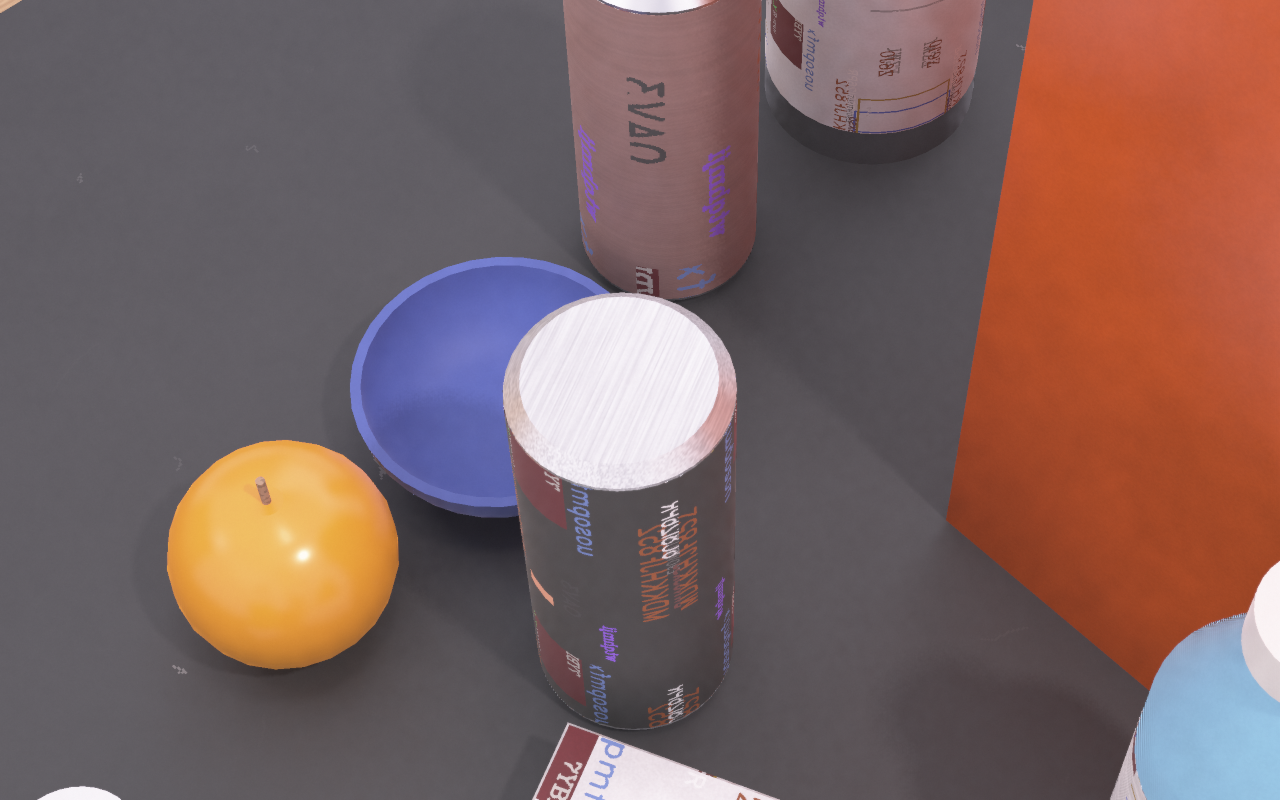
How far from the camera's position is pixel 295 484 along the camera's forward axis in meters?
0.60

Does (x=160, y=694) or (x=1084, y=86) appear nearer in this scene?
(x=1084, y=86)

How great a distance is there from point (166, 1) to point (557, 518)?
1.041 ft

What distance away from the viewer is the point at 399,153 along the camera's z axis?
28.66 inches

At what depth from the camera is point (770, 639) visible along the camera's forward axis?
2.074 ft

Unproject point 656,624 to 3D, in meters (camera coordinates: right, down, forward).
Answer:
(0.004, 0.055, 0.565)

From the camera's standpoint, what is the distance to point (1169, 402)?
20.70 inches

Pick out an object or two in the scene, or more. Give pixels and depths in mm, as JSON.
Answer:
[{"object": "can", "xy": [626, 504], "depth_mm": 514}]

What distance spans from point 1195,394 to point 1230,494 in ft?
0.10

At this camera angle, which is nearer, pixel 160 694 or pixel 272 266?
pixel 160 694

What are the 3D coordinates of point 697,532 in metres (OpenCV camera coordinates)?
(0.013, 0.031, 0.537)

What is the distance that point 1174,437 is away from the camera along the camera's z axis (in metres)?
0.53

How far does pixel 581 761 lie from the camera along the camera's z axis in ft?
1.91

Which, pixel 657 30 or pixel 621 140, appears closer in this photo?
pixel 657 30

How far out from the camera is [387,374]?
0.67 metres

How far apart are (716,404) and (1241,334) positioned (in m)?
0.11

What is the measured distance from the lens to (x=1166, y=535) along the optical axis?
0.56 m

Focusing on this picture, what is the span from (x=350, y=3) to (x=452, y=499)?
0.21m
